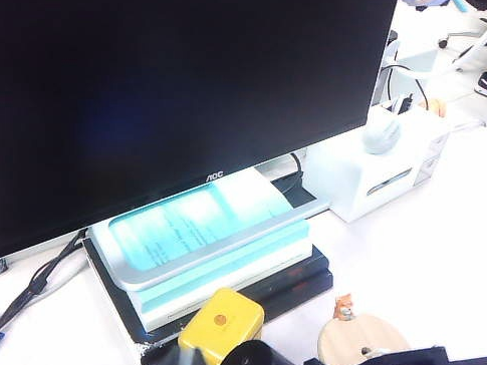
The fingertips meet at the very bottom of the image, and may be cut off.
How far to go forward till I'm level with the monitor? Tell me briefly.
353mm ahead.
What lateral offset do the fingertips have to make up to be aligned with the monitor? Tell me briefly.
Looks like 77mm to the left.
